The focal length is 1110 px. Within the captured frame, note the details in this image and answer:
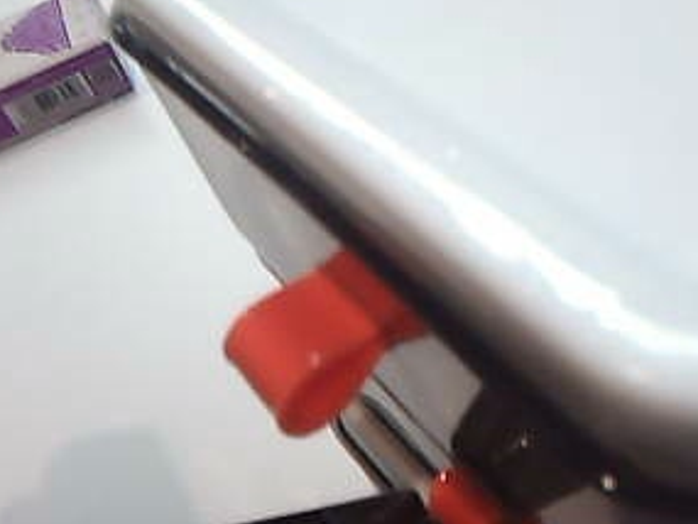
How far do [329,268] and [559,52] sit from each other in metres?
0.041

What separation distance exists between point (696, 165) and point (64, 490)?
25.3 cm

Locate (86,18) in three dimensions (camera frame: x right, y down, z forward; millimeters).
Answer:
(-102, -96, 437)

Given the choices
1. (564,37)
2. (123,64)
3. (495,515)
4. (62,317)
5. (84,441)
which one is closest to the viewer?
(564,37)

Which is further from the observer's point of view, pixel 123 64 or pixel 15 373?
pixel 123 64

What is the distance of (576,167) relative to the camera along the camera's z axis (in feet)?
0.324

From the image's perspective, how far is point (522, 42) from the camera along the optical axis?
4.49 inches

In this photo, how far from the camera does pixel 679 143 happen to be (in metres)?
0.097

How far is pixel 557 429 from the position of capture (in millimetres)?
97

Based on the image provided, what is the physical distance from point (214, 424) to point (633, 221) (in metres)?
0.232

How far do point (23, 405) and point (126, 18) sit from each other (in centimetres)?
21.2

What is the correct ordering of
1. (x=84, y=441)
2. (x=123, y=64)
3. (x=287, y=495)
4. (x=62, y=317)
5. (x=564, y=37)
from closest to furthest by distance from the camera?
(x=564, y=37) → (x=287, y=495) → (x=84, y=441) → (x=62, y=317) → (x=123, y=64)

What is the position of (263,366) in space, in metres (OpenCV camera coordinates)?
(-0.010, 0.012, 0.136)

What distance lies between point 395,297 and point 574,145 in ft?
0.089

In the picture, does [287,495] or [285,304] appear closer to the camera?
[285,304]

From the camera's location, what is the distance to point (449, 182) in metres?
0.103

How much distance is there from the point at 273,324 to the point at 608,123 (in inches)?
2.15

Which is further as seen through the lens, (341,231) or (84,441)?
(84,441)

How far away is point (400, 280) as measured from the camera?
0.112 m

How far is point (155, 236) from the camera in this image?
1.233 ft

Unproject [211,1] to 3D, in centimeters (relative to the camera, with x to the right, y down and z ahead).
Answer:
(-1.7, -3.3, 14.0)

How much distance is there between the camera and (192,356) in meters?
0.332

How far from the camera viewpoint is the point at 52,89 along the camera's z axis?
431 mm
